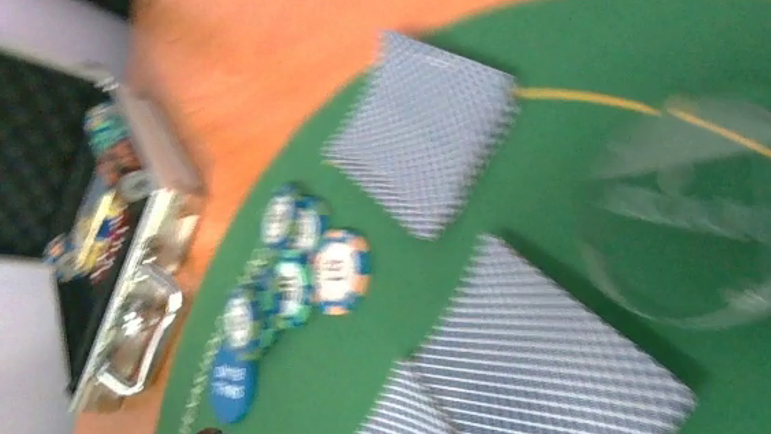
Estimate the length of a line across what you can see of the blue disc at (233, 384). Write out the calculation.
Real size ≈ 4.0 cm
Edge pixels: (233, 349), (233, 422)
Apparent size = 422 - 349 = 73 px
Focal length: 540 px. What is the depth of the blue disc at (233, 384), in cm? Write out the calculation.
Distance = focal length * real size / apparent size = 540 * 4.0 / 73 = 29.6 cm
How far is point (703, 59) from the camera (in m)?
0.152
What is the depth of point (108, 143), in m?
0.419
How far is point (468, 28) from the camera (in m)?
0.220
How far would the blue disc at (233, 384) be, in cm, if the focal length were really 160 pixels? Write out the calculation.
Distance = focal length * real size / apparent size = 160 * 4.0 / 73 = 8.8 cm
